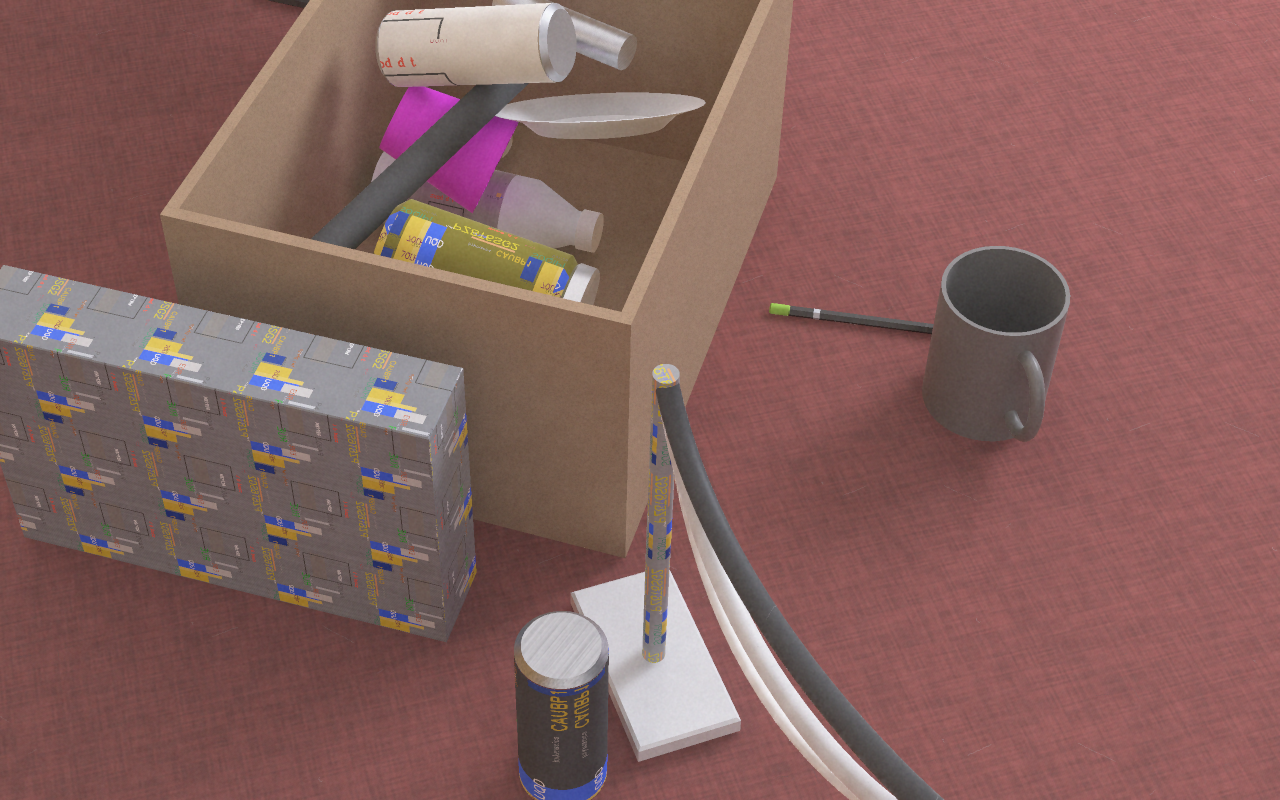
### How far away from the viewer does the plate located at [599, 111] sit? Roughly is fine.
1.5 m.

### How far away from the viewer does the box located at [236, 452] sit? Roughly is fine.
1.2 m.

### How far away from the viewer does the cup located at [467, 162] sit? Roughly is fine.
1.4 m.

